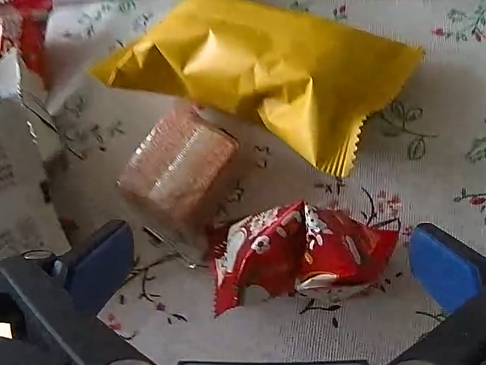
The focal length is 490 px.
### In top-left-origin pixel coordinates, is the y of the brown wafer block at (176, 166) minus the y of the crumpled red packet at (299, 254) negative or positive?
negative

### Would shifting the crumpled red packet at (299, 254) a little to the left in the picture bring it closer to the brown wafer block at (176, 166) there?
yes

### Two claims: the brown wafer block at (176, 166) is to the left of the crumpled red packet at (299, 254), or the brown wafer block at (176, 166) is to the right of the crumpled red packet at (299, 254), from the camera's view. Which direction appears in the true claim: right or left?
left

